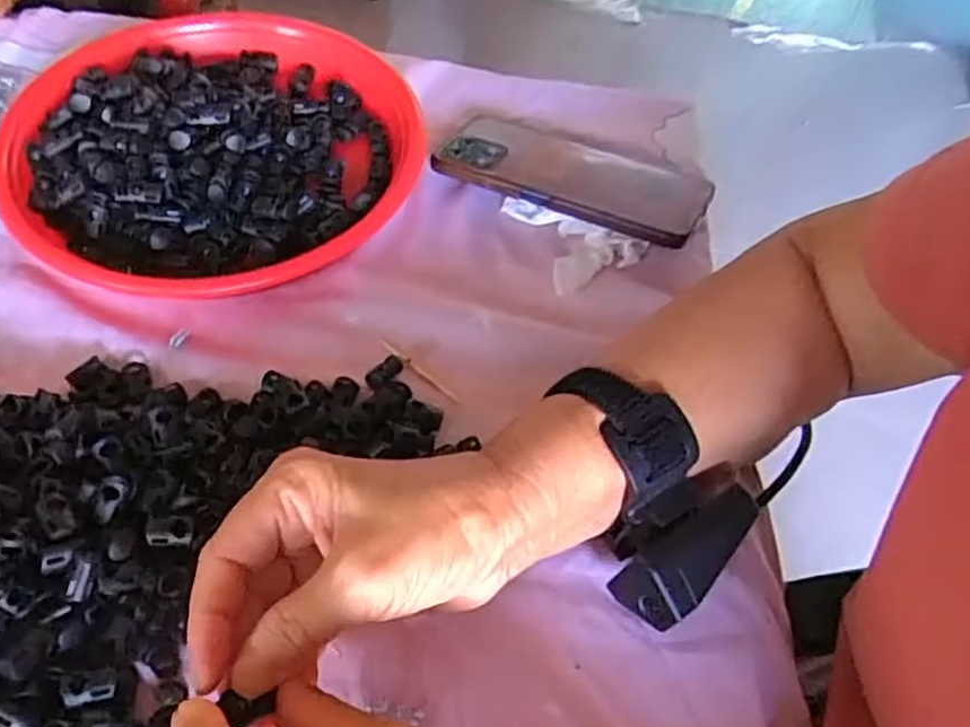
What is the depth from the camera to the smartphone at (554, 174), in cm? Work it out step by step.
Edge pixels: (449, 138), (704, 218)
Actual size across the line of sight ≈ 16.7 cm
Size in pixels = √((704 - 449)² + (218 - 138)²) = 267 px
Focal length ≈ 730 px
Depth = focal length · actual size / size in pixels = 730 · 16.7 / 267 = 45.7 cm
